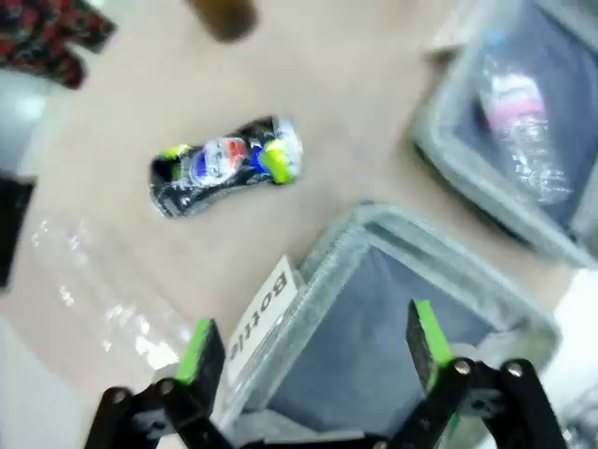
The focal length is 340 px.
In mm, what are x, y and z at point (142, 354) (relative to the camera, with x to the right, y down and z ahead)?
(-178, 143, 340)

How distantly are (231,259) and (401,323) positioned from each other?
0.175m

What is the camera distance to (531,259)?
29.5cm

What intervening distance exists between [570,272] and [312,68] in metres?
0.355

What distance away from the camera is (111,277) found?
0.335 metres

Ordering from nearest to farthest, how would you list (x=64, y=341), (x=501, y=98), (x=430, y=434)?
(x=430, y=434), (x=501, y=98), (x=64, y=341)

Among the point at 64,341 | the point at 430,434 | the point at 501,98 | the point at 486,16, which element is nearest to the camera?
the point at 430,434

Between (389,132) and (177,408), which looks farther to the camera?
(389,132)

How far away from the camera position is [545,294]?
0.973ft

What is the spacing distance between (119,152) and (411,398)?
0.408 m

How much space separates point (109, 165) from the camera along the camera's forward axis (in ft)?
1.057

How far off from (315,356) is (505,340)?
0.198 m

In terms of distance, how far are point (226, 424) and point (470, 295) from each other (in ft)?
0.831

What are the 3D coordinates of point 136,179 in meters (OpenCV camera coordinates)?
(-0.168, -0.052, 0.321)

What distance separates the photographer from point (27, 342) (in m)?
0.359

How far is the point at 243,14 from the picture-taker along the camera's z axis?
0.838ft

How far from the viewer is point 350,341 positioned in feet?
1.033

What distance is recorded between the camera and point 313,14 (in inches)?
11.47

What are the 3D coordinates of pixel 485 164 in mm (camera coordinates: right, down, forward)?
(175, -61, 282)

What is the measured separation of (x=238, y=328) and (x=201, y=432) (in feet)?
0.803

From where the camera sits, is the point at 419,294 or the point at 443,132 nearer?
the point at 443,132

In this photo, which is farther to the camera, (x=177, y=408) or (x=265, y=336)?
(x=265, y=336)

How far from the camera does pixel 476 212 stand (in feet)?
0.972
